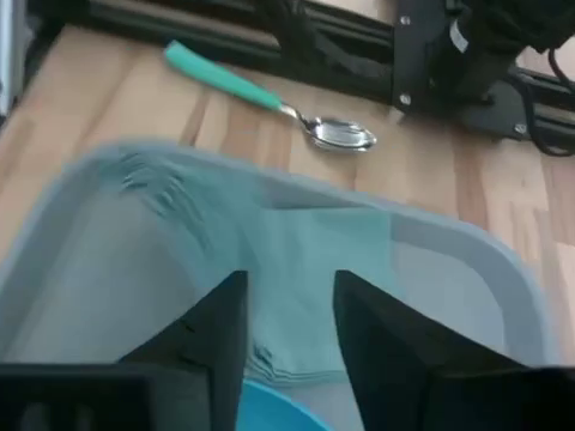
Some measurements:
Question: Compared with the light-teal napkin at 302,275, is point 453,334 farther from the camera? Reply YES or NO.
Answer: NO

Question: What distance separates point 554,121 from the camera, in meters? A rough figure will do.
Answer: Approximately 0.39 m.

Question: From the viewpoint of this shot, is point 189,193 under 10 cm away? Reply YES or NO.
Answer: NO

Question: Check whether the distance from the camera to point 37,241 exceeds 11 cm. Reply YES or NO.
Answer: YES

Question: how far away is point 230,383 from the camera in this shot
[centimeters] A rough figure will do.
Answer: The depth is 7 cm.

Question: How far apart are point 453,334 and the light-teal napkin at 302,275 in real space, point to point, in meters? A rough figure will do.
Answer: About 0.20 m.

